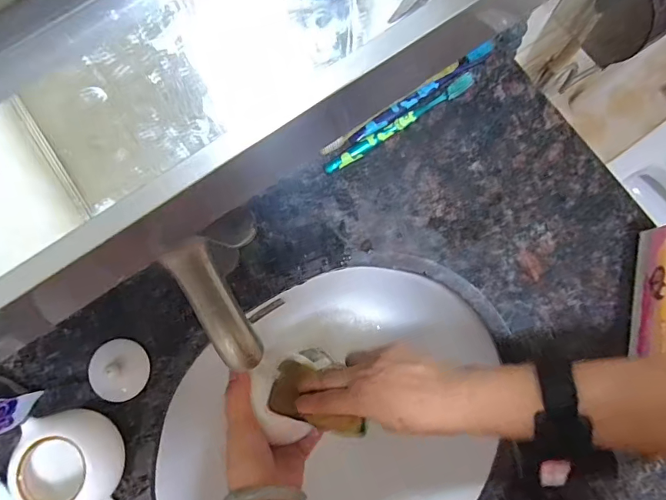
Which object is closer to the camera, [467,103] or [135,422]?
[135,422]

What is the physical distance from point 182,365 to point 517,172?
400 millimetres

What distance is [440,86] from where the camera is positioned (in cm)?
47.5

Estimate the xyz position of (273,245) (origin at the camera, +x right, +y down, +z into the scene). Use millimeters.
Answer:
(-61, -4, 454)

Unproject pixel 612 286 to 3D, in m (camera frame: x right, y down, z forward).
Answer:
(0.282, 0.037, 0.445)

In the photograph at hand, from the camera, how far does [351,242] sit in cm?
45.5

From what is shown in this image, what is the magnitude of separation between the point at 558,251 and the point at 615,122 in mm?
1254

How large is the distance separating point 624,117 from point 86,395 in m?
1.623

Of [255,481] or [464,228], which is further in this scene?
[464,228]

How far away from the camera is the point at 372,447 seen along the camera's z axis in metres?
0.531

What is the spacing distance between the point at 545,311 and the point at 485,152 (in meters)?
0.176

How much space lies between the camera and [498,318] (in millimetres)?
445

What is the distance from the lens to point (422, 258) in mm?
451

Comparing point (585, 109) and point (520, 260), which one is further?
point (585, 109)

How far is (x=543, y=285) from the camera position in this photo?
0.447 m

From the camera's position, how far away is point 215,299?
0.318 m

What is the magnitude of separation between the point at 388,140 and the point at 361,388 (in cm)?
25.9

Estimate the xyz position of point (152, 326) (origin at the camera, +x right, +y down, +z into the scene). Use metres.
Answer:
(-0.179, 0.076, 0.439)

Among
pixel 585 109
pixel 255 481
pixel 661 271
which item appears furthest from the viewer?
pixel 585 109

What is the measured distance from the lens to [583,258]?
45.2 cm

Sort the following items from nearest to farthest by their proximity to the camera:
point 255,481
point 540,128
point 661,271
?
point 255,481
point 661,271
point 540,128

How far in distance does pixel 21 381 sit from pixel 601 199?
60.9 centimetres

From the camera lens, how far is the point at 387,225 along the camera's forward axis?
457 mm
